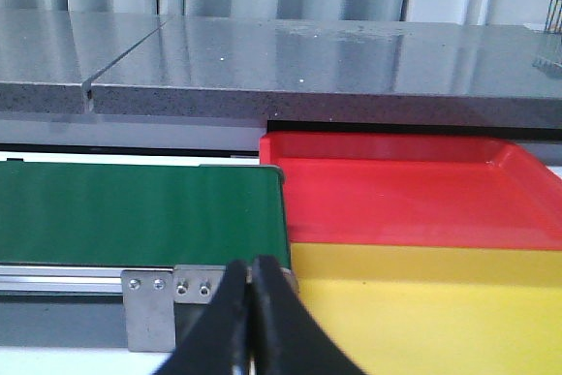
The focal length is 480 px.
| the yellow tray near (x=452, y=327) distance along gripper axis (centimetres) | 19.5 |
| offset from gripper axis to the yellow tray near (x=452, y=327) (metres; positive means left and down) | -0.146, 0.166 |
